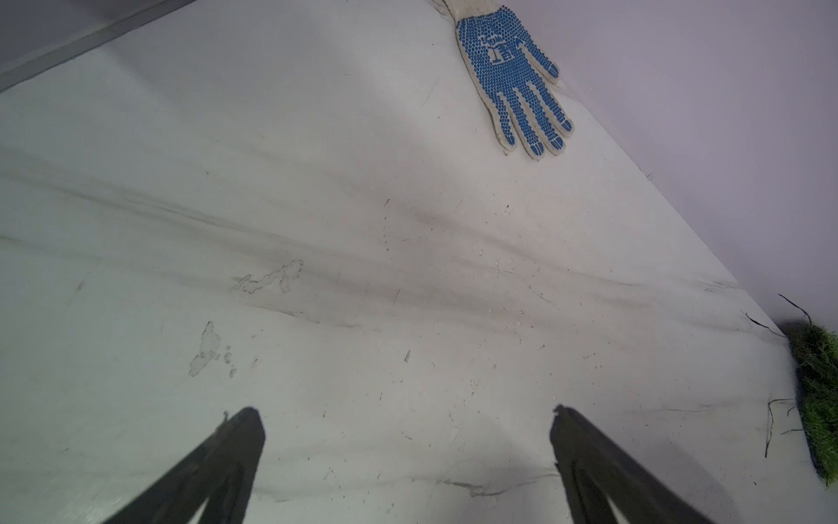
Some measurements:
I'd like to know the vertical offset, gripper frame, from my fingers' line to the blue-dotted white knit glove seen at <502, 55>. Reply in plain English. Seen from the wrist camera, the blue-dotted white knit glove seen at <502, 55> sits off the gripper axis vertically, at 131 mm up.
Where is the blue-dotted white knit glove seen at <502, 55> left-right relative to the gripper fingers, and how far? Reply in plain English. The sideways correction needed to align the end effector with the blue-dotted white knit glove seen at <502, 55> is 107 mm right.
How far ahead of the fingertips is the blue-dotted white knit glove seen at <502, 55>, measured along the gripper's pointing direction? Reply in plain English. In the pointing direction, the distance still to close between the jaws and the blue-dotted white knit glove seen at <502, 55> is 349 mm.
